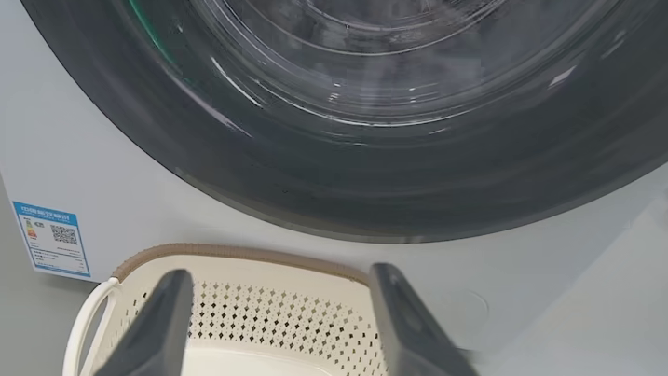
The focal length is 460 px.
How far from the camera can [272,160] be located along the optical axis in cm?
37.9

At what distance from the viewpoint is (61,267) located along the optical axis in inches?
18.38

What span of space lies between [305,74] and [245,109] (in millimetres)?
58

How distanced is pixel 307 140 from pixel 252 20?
0.10 meters

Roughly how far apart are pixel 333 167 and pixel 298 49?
9.9cm

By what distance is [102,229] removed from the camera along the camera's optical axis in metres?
0.44

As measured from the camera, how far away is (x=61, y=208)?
0.42 meters

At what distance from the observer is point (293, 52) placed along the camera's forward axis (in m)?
0.38

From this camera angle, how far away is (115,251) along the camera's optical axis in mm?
462

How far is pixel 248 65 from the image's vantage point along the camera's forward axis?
371 mm

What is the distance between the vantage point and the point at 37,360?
0.41 meters

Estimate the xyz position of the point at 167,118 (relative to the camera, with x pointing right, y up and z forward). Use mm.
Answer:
(-132, 56, 359)

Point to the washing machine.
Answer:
[66,140]

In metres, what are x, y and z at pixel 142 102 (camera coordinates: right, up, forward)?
(-0.150, 0.068, 0.350)

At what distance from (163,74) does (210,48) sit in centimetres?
4.2
